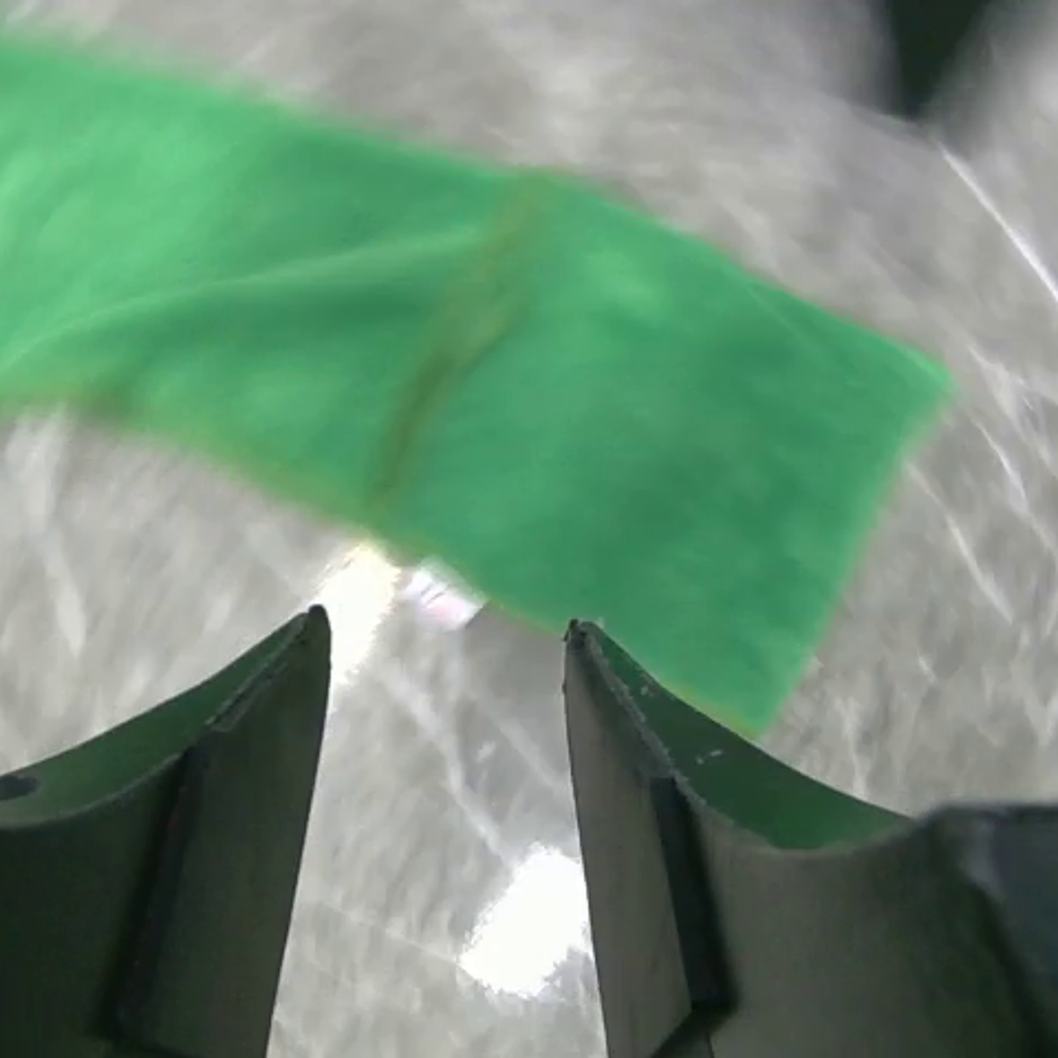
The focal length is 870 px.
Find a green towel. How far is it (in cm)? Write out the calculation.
Location: (395, 375)
Edges: (317, 512), (451, 155)
Size in the image = sqrt((451 - 317)**2 + (512 - 155)**2) = 381 px
Actual size ~ 14.2 cm
Distance = focal length * actual size / size in the image = 870 * 14.2 / 381 = 32.4 cm
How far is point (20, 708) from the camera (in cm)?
31.8
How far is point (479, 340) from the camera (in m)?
0.316
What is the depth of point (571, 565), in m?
0.311
